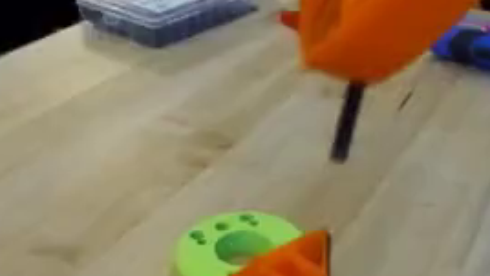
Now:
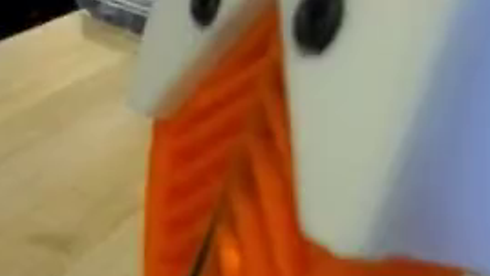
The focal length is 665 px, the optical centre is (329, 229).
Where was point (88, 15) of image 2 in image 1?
[91, 27]
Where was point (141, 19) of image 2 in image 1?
[144, 30]
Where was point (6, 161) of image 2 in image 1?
[11, 174]
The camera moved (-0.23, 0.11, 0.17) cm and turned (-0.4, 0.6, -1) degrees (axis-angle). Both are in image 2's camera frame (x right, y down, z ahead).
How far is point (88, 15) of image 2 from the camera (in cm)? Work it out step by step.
Same point in image 1: (91, 27)
Lens distortion: small
Corrected for the turn = (91, 27) rotated by (0.4, -0.6, 1) degrees = (86, 17)
Disparity in x = 86 - 88 = -2 px, too small to triangulate
Depth ≈ 79.8 cm
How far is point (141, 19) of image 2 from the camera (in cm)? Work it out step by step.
Same point in image 1: (144, 30)
Lens distortion: small
Corrected for the turn = (144, 30) rotated by (0.4, -0.6, 1) degrees = (140, 21)
Disparity in y = 21 - 19 = 2 px, too small to triangulate
Depth ≈ 74.7 cm
